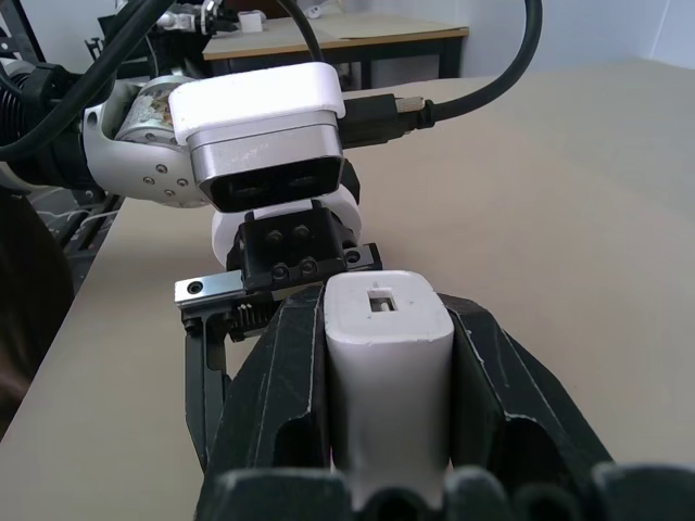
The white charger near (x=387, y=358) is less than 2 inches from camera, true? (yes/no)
No

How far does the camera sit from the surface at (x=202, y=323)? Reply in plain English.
That's 6 inches.

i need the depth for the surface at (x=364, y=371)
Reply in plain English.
I'd estimate 3 inches.

